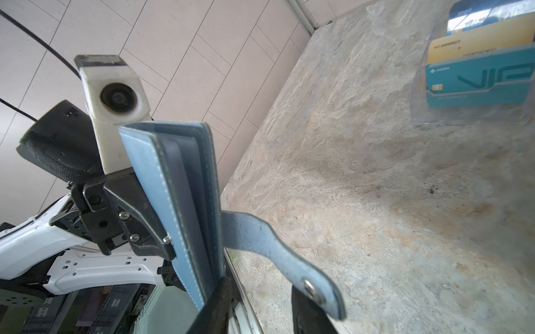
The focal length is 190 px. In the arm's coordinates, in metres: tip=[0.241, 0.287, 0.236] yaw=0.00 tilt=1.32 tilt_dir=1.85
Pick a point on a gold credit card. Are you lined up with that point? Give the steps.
Gold credit card: pixel (482, 38)
Spot straight below the gripper: (400, 324)
Error right in the image ~ 0.210 m
Error up in the image ~ 0.229 m
Image right, in the arm's axes = (cos(yaw), sin(yaw)) = (cos(0.00), sin(0.00)) = (1.000, 0.000)
Image up, in the arm's axes = (-sin(yaw), cos(yaw)) = (0.000, 1.000)
Move = error right * image right + error up * image up = 0.210 * (1.000, 0.000) + 0.229 * (0.000, 1.000) = (0.210, 0.229) m
New position = tip + move = (0.241, 0.287) + (0.210, 0.229) = (0.451, 0.516) m
Distance to move = sqrt(0.210**2 + 0.229**2) = 0.311 m
Lined up (within 0.02 m)? 0.311 >= 0.02, so no
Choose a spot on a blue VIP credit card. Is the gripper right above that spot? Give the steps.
Blue VIP credit card: pixel (478, 88)
Spot straight below the gripper: (400, 324)
Error right in the image ~ 0.185 m
Error up in the image ~ 0.196 m
Image right, in the arm's axes = (cos(yaw), sin(yaw)) = (cos(0.00), sin(0.00)) = (1.000, 0.000)
Image up, in the arm's axes = (-sin(yaw), cos(yaw)) = (0.000, 1.000)
Move = error right * image right + error up * image up = 0.185 * (1.000, 0.000) + 0.196 * (0.000, 1.000) = (0.185, 0.196) m
New position = tip + move = (0.241, 0.287) + (0.185, 0.196) = (0.426, 0.483) m
Distance to move = sqrt(0.185**2 + 0.196**2) = 0.270 m
Lined up (within 0.02 m)? 0.270 >= 0.02, so no
